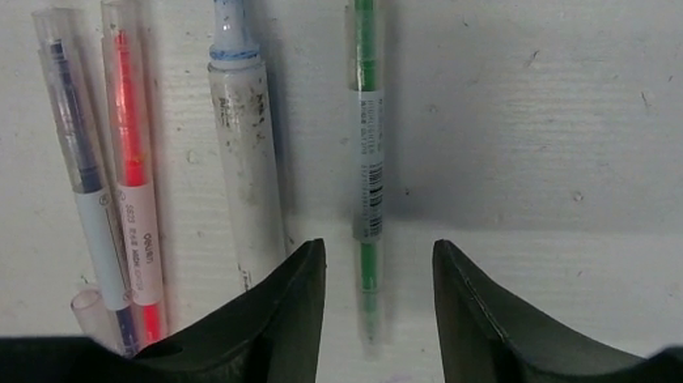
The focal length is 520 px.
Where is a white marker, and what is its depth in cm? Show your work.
Pixel: (244, 144)
Edges: (216, 124), (270, 116)
Apparent size = √((270 − 216)² + (124 − 116)²) = 55 px
Real size ≈ 1.4 cm
Depth = focal length × real size ÷ apparent size = 520 × 1.4 ÷ 55 = 13.2 cm
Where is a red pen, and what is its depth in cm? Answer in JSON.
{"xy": [130, 170], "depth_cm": 15.0}
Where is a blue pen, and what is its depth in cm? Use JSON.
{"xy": [77, 157], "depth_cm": 15.1}
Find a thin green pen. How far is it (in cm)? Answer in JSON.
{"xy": [367, 92], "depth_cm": 13.7}
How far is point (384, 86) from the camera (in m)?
0.14
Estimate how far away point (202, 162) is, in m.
0.16
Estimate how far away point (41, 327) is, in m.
0.20
